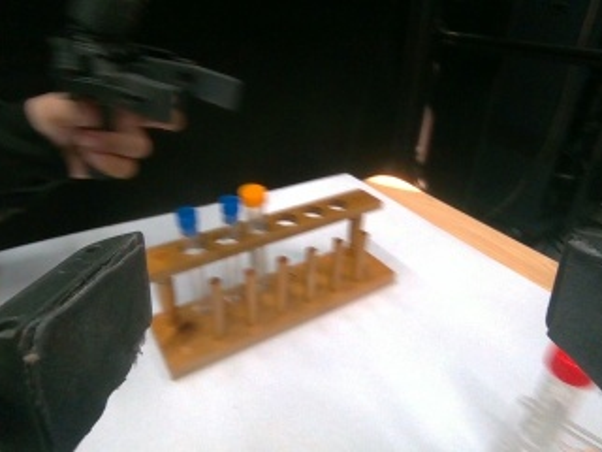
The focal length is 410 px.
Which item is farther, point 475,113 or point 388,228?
point 475,113

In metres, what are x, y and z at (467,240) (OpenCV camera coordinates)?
(0.227, 0.019, 0.553)

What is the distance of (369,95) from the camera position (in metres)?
1.519

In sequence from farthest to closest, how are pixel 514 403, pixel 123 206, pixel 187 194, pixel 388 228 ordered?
pixel 187 194 > pixel 123 206 > pixel 388 228 > pixel 514 403

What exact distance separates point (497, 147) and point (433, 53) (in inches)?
16.03

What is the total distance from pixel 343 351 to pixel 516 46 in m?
1.083

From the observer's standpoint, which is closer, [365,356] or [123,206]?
[365,356]

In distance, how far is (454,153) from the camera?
5.096ft

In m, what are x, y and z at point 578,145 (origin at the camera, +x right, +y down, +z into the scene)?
(1.097, -0.316, 1.592)

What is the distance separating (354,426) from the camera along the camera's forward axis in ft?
0.959

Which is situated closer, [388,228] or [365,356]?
[365,356]

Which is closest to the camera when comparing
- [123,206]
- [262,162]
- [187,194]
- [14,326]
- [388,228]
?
[14,326]

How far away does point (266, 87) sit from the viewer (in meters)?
1.264

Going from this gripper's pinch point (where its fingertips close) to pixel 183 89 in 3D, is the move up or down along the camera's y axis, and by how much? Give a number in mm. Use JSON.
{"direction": "up", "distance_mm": 123}

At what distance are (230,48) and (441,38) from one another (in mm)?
685

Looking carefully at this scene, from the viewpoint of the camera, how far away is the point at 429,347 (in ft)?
1.182

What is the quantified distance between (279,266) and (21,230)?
3.652ft

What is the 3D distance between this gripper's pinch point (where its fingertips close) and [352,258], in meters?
0.329

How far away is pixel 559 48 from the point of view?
1009mm

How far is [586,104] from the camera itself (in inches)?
56.65

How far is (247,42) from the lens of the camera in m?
1.156

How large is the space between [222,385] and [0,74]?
0.869m

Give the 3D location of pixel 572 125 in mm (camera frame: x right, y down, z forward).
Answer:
(972, -360, 1440)

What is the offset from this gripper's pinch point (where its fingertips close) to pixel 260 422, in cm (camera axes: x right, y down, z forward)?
(-3.9, 13.4, 18.2)

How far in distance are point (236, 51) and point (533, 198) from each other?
46.23 inches

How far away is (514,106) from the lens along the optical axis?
1.366 metres

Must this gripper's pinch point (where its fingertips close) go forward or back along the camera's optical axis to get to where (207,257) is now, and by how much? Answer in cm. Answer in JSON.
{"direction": "forward", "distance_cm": 21.4}
